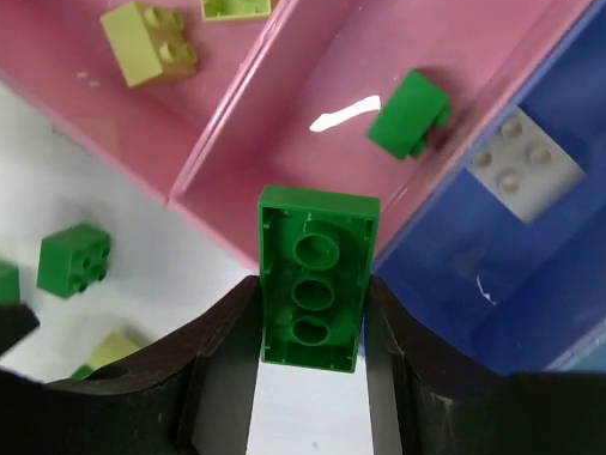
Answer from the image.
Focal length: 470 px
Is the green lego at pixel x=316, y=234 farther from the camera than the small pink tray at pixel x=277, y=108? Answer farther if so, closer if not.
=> closer
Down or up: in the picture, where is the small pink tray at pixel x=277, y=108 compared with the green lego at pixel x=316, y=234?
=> up
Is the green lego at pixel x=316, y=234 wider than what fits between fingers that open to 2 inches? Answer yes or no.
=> no
